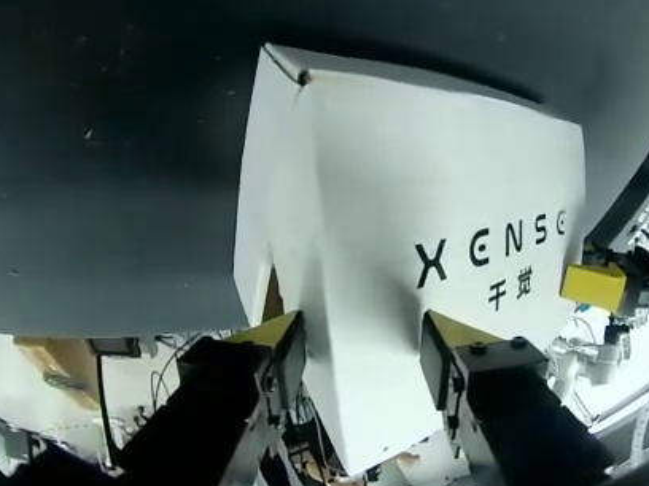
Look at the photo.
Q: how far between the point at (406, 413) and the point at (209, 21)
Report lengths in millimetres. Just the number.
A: 182
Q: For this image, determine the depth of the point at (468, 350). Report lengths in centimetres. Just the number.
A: 8.2
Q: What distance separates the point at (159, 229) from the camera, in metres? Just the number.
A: 0.159
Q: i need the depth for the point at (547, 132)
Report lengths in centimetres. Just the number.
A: 15.8
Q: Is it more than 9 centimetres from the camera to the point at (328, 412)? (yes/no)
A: Yes.
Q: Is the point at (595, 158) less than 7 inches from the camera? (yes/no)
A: No.
